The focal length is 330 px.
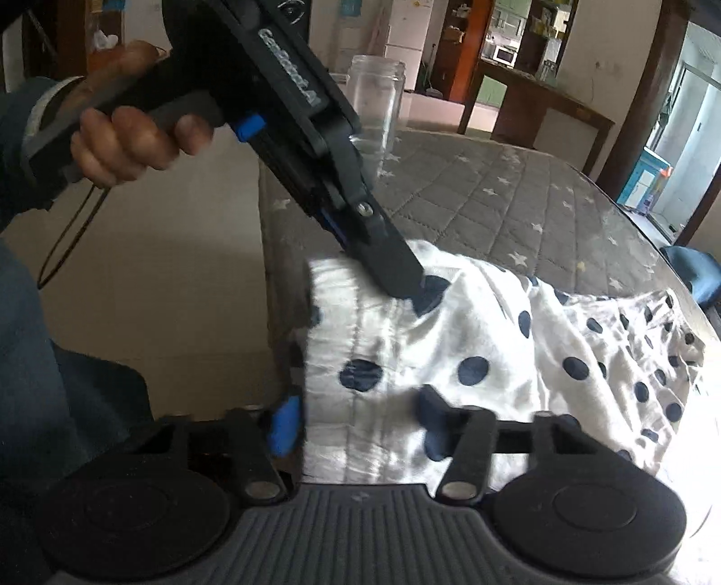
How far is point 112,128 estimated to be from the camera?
9.5 centimetres

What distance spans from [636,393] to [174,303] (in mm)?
1314

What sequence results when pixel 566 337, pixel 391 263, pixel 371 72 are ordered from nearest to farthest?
pixel 391 263
pixel 566 337
pixel 371 72

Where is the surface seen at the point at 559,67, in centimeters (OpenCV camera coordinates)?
(170.6, -210.2, 193.5)

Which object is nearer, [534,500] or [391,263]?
[534,500]

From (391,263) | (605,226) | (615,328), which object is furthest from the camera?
(605,226)

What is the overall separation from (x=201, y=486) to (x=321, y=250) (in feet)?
0.873

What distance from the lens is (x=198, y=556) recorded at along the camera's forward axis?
0.038 metres

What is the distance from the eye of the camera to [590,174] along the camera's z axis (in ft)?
6.615

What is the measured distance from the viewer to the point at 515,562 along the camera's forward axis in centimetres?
3.7

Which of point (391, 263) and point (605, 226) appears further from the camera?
point (605, 226)

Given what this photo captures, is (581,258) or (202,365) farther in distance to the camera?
(202,365)

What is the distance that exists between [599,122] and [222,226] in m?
2.550

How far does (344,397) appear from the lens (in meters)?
0.143

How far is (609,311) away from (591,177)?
2522mm

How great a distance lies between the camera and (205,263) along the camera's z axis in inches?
49.95

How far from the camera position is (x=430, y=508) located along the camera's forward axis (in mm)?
53

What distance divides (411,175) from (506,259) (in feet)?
0.613

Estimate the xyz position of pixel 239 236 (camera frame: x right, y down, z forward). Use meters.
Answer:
(-0.529, -0.329, 1.393)

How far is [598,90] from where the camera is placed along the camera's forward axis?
1.664m

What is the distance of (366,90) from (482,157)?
0.275 metres

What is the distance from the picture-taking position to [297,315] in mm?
247

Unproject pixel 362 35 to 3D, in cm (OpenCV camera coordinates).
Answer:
(3.0, -338.4, 309.9)
